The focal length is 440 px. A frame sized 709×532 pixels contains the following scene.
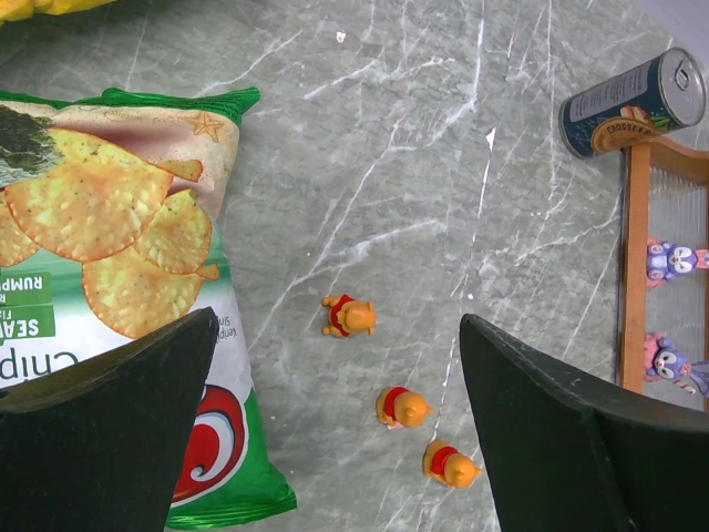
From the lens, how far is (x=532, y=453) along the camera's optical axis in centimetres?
8.7

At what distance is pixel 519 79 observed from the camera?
45.8 centimetres

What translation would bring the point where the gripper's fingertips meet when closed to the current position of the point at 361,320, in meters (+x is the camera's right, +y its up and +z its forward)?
(0.012, -0.019, 0.158)

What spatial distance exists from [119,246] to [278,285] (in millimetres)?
138

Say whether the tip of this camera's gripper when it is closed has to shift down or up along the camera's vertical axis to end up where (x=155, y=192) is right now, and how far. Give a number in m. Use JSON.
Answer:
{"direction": "up", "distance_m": 0.055}

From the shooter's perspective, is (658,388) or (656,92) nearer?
(656,92)

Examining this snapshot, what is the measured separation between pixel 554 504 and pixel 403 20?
419mm

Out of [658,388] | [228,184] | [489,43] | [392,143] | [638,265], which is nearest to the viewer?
[228,184]

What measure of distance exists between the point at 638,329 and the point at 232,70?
48.7 centimetres

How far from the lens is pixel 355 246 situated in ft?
1.180

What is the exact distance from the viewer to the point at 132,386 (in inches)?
3.72

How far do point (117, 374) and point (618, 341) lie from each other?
0.547 m

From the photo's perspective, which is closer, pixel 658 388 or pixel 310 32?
pixel 310 32

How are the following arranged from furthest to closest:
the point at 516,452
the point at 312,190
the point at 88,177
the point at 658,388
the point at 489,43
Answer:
the point at 658,388
the point at 489,43
the point at 312,190
the point at 88,177
the point at 516,452

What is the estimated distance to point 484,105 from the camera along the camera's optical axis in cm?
43.3

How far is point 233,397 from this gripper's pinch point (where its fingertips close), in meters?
0.118

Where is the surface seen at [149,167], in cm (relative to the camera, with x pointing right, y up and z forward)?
(-10.1, 5.0, 21.4)

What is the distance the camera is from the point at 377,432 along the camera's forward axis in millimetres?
357

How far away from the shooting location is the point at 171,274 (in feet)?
0.706

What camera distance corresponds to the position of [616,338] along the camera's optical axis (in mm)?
498

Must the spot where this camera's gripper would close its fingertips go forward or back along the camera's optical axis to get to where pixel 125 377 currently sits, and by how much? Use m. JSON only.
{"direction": "back", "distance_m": 0.058}

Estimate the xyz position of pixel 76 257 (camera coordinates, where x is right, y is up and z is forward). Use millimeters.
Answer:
(-129, 5, 201)

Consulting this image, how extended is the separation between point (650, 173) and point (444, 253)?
0.344m

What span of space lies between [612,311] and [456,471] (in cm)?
29.2

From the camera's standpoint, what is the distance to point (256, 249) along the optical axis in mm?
324

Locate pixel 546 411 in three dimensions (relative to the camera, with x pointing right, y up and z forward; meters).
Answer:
(0.036, -0.027, 0.081)
